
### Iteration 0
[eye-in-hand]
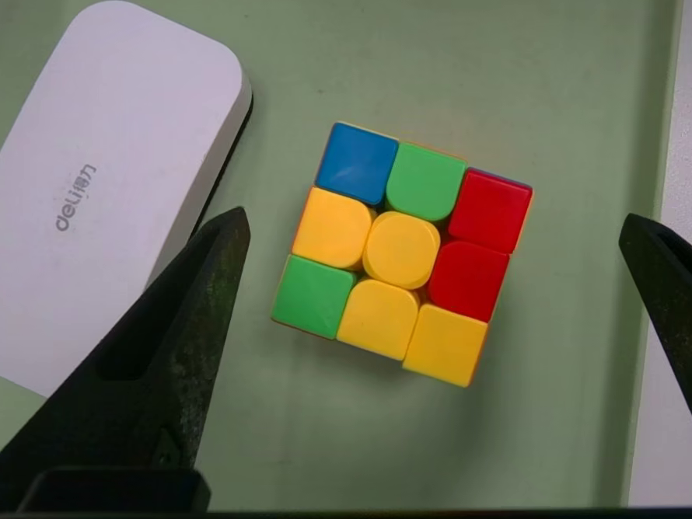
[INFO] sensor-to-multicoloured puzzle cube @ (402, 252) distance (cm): 13

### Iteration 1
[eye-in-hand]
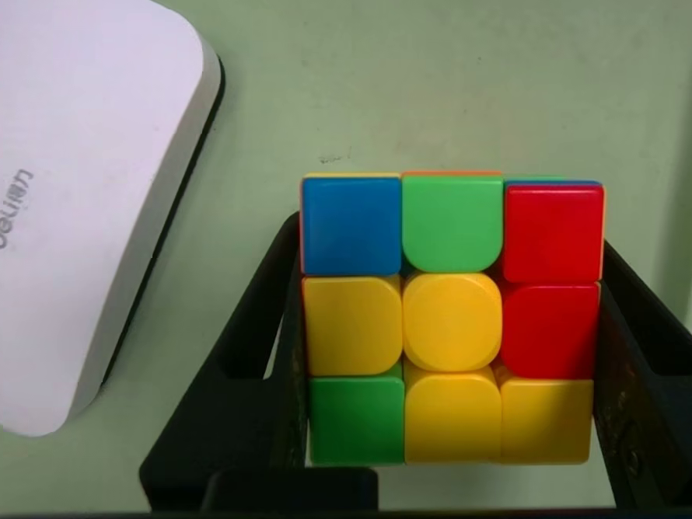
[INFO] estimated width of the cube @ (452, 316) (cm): 2
